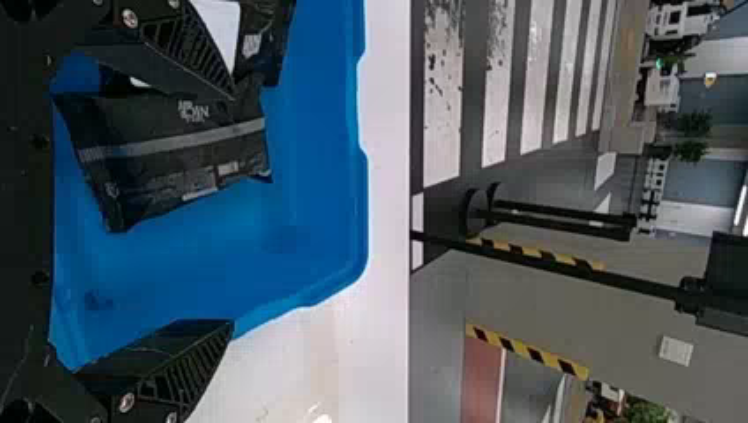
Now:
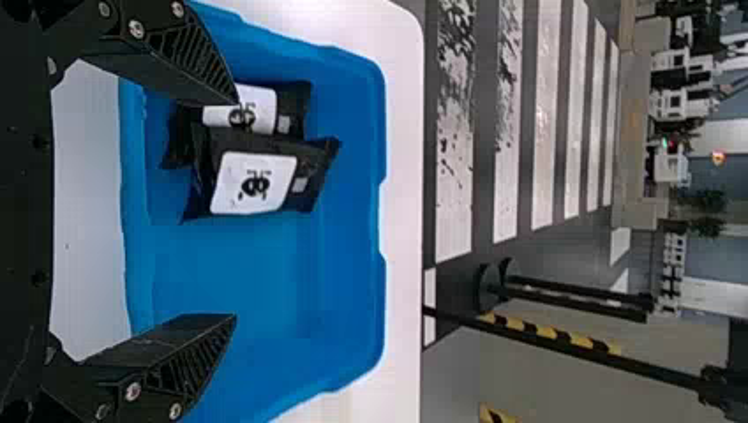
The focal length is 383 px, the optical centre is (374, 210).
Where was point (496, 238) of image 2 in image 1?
[485, 162]
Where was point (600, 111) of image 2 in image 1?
[596, 28]
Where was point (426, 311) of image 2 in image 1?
[413, 235]
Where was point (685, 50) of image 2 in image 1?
out of view
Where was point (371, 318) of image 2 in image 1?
[352, 223]
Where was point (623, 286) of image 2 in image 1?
[605, 209]
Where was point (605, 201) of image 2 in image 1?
[594, 125]
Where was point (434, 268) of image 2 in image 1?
[422, 193]
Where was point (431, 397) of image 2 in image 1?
[419, 317]
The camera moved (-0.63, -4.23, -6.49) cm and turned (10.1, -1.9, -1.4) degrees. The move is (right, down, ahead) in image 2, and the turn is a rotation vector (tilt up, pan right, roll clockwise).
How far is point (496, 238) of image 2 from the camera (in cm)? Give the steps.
In image 1: (485, 162)
Lens distortion: small
With the camera's turn undone = (485, 162) rotated by (-10.1, 1.9, 1.4) degrees = (499, 233)
Shift in y = 233 − 238 = -5 px, too small to triangulate
Depth ≈ 262.5 cm
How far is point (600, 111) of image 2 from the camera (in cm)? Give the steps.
In image 1: (596, 28)
Lens distortion: small
With the camera's turn undone = (596, 28) rotated by (-10.1, 1.9, 1.4) degrees = (602, 108)
Shift in y = 108 − 111 = -3 px, too small to triangulate
Depth ≈ 471.4 cm
